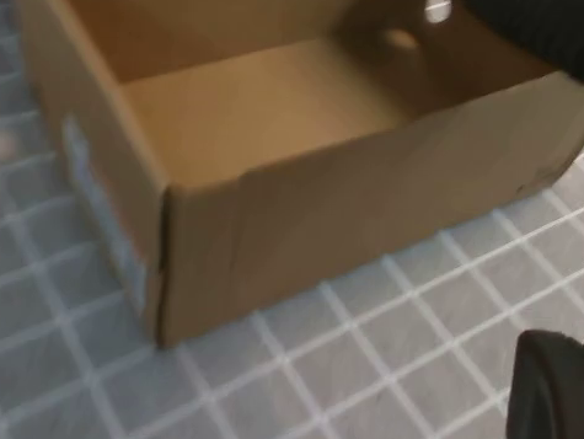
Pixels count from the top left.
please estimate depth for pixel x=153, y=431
It's 38.9 cm away.

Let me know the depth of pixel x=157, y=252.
Roughly 35.1 cm.

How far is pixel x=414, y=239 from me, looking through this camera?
Roughly 48.6 cm.

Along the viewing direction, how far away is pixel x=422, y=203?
44.7 cm, roughly.

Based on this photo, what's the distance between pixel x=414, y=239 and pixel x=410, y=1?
Estimated: 23.5 cm.

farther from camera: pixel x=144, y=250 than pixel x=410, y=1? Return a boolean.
false

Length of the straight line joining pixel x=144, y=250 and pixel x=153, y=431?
Just about 9.8 cm.

